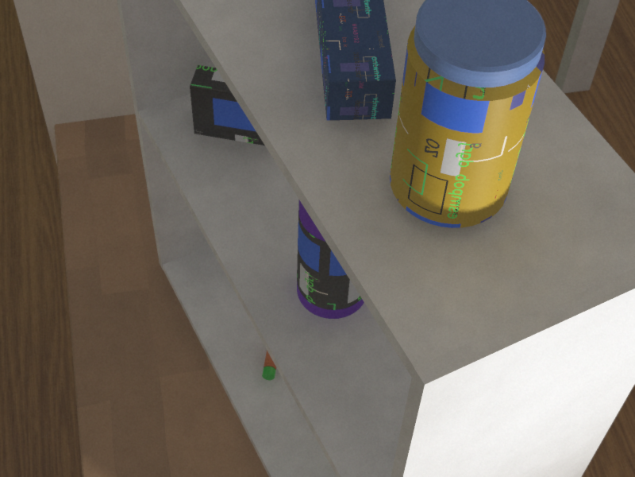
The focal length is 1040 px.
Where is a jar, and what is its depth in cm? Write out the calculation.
Pixel: (465, 107)
Endpoints: (399, 102), (528, 119)
Size in pixels = sqrt((528 - 399)**2 + (119 - 102)**2) = 130 px
Real size ~ 7.3 cm
Distance from the camera = focal length * real size / size in pixels = 1040 * 7.3 / 130 = 58.4 cm
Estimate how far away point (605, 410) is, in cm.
78.6
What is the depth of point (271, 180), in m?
1.017
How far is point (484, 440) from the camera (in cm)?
70.3
